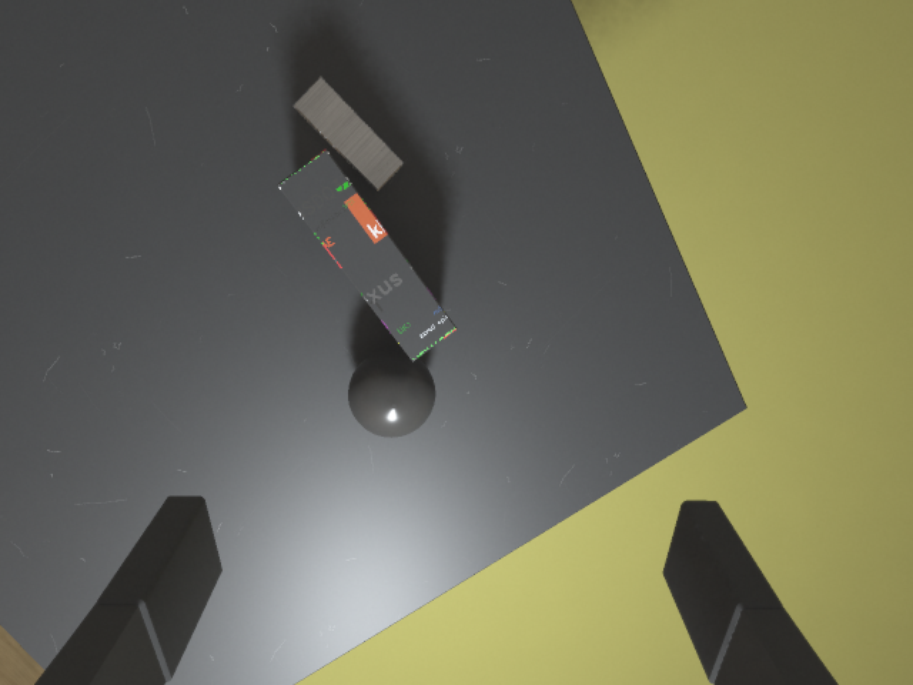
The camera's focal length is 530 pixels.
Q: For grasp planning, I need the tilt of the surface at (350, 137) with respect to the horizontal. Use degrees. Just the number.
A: 0
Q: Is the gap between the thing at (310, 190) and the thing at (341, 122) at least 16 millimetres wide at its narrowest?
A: Nope.
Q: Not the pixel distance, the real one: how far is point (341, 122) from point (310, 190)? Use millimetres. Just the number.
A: 78
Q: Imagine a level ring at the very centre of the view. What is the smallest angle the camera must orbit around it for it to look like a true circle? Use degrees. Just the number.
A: 14
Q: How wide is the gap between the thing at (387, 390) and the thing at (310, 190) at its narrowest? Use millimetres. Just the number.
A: 4
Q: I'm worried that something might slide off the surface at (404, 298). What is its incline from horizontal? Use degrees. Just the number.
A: 0
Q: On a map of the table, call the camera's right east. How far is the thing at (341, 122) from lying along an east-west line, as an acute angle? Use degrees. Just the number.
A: 45
